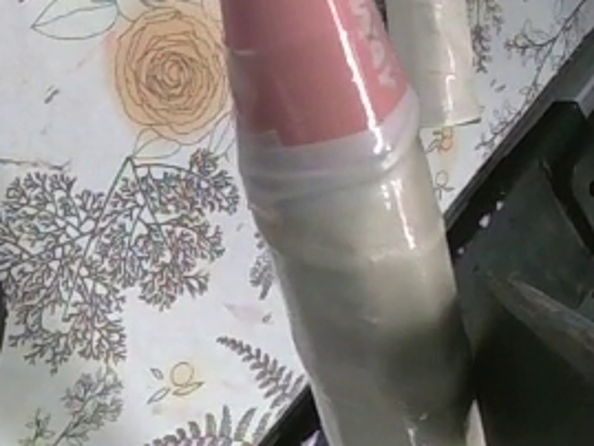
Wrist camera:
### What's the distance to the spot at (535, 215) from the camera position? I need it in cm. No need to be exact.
37

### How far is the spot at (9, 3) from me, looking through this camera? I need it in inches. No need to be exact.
10

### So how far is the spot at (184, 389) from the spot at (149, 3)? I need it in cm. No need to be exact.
12

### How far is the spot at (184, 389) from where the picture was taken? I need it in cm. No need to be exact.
29

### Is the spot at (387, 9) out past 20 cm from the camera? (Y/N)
Y

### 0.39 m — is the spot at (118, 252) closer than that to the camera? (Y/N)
Y

